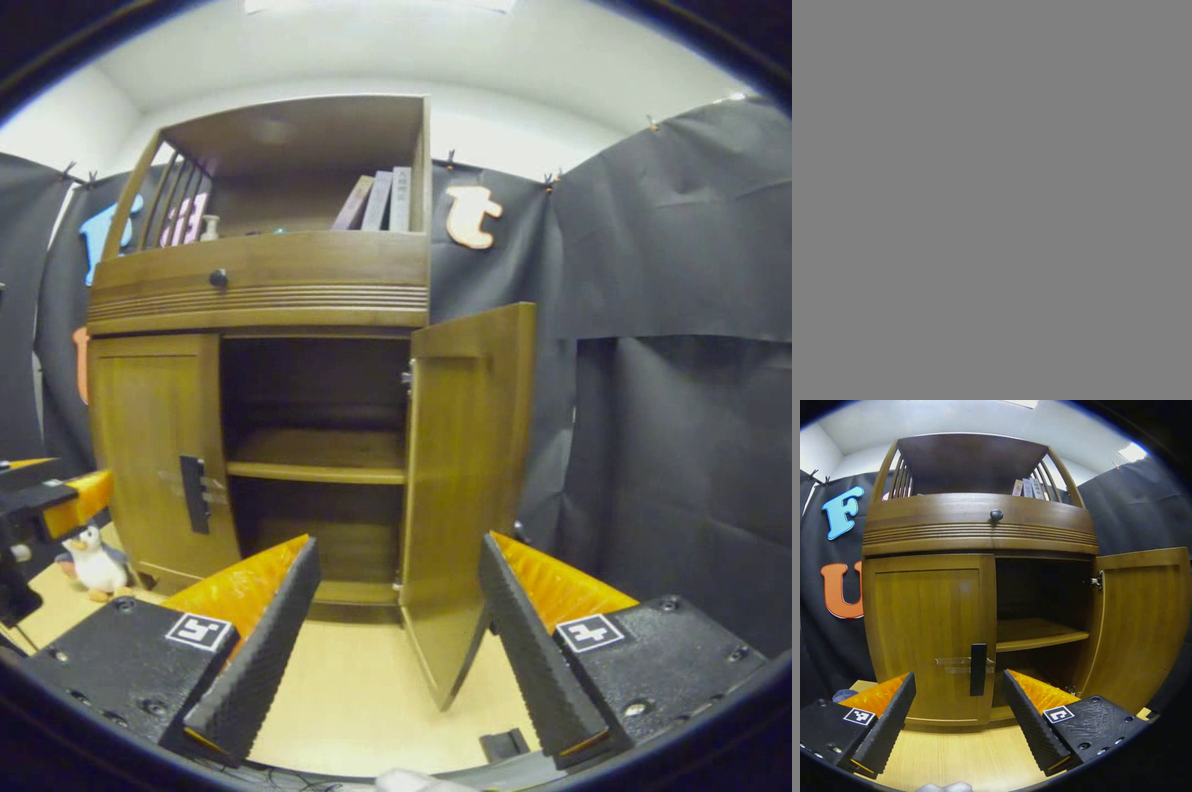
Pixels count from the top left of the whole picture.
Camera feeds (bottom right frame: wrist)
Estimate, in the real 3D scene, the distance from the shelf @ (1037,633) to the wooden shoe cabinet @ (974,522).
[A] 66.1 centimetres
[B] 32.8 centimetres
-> B
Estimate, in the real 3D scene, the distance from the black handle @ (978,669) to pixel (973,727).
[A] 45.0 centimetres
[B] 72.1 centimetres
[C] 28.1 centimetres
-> C
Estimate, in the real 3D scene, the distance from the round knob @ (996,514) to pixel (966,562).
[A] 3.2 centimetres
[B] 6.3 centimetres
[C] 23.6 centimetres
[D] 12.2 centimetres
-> D
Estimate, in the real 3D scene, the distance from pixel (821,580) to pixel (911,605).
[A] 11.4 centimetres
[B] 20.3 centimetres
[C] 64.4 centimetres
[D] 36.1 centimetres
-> C
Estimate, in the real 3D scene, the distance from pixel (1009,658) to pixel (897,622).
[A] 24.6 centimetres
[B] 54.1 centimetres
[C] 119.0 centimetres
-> B
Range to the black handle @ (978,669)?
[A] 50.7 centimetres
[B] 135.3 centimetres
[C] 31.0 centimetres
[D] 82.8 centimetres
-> C
